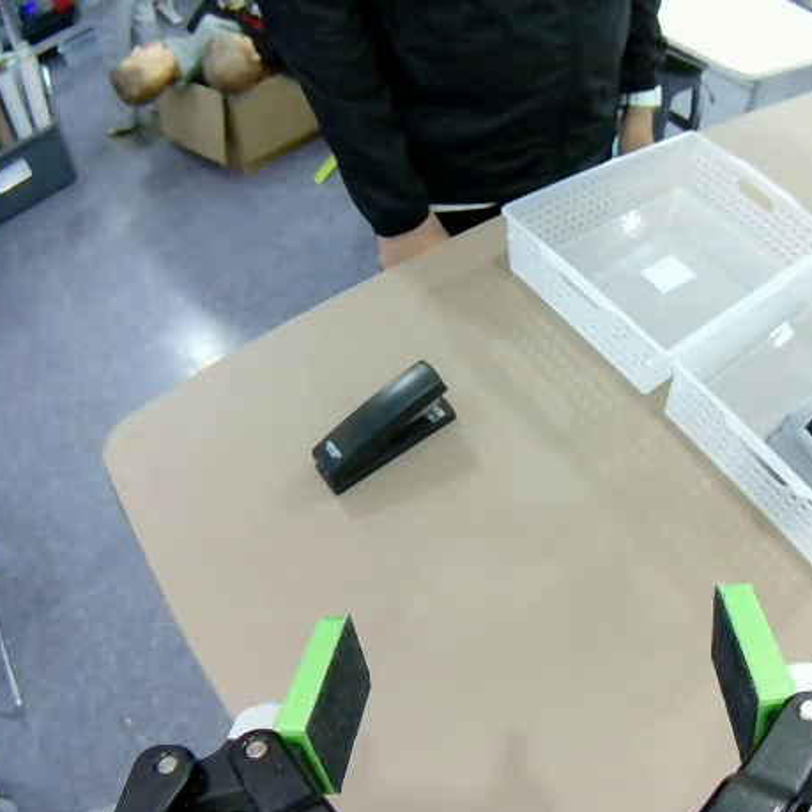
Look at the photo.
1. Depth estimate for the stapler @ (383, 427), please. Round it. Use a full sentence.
The z-distance from the camera to the stapler @ (383, 427) is 47cm.
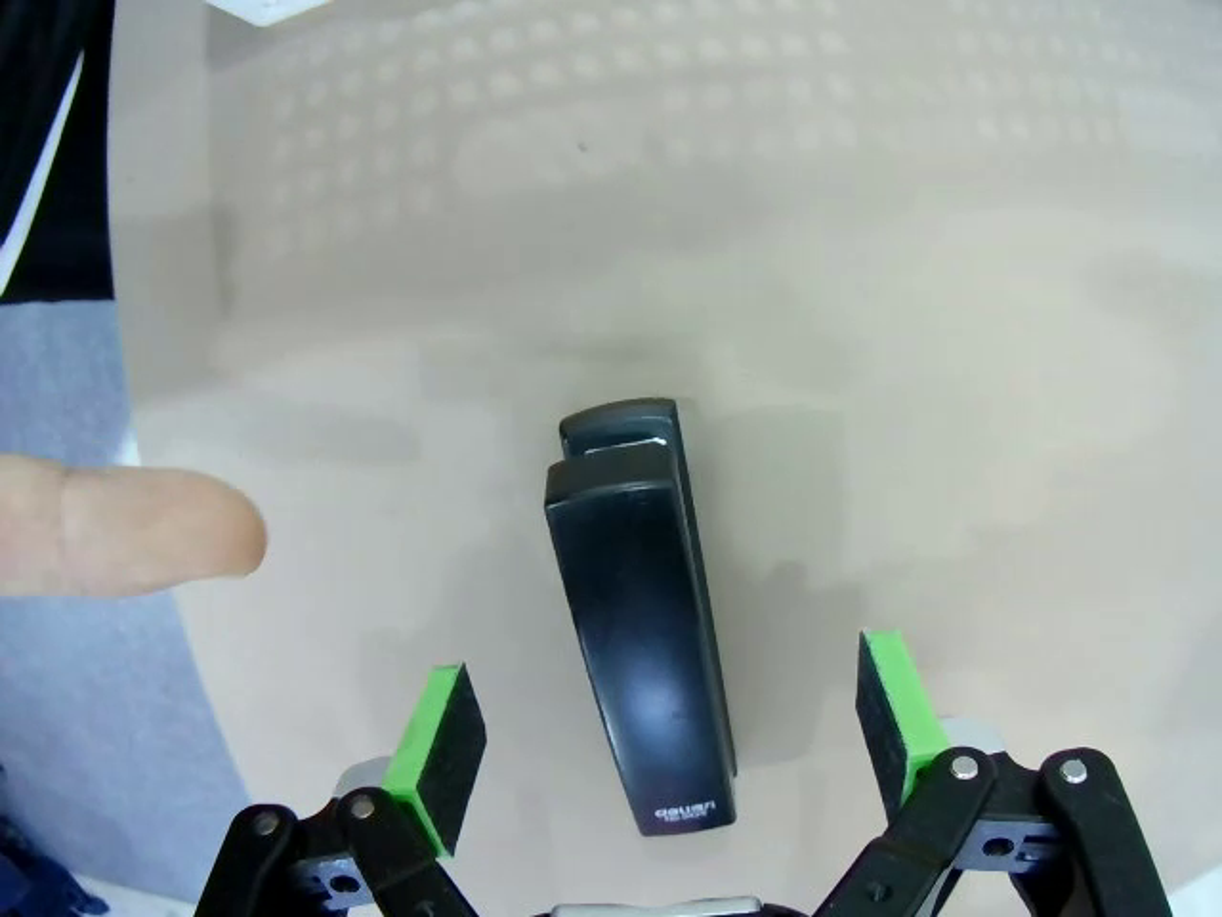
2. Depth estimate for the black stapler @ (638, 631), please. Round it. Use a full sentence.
The z-distance from the camera to the black stapler @ (638, 631) is 14cm.
